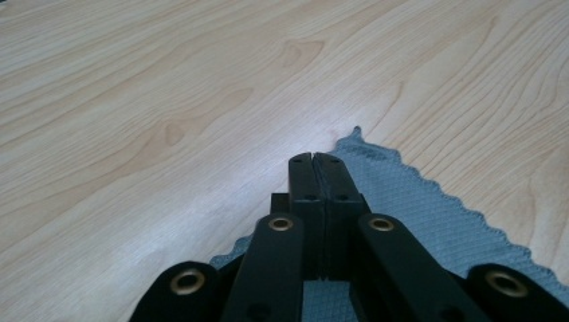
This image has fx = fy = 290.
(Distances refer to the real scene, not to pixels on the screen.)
<question>how far apart the point at [525, 121] and the point at [57, 36]</question>
<answer>33.0 cm</answer>
<question>Are the camera and the point at [294, 110] separated by more than 10 cm? Yes or no?</question>
<answer>yes</answer>
<question>From this vantage point, how far off is the point at [98, 154]?</question>
<answer>17.0 cm</answer>
